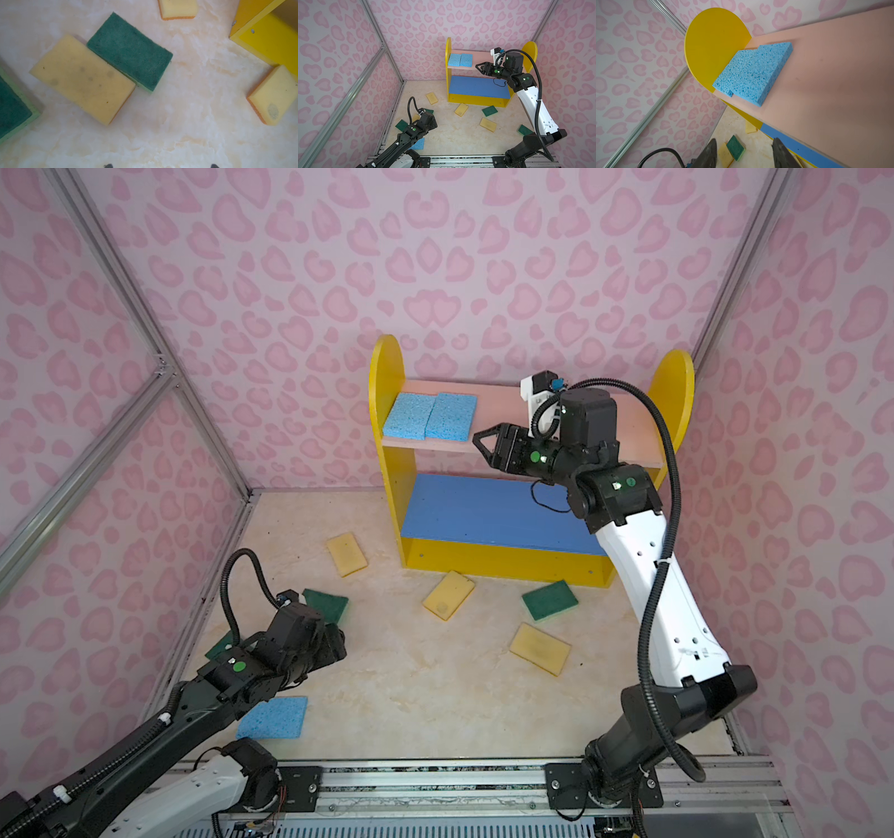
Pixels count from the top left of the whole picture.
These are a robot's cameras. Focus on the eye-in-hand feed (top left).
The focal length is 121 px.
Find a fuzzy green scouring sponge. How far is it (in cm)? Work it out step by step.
Location: (130, 50)
Edges: (98, 29), (162, 74)
Apparent span = √((162 − 98)² + (74 − 29)²) = 78 px
Physical span ≈ 11.3 cm
Distance from the camera = focal length × physical span ÷ apparent span = 121 × 11.3 ÷ 78 = 17.5 cm
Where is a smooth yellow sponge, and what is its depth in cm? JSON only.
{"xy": [81, 79], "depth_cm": 16.5}
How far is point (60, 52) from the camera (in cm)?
16.3
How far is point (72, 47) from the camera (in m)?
0.167
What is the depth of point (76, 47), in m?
0.169
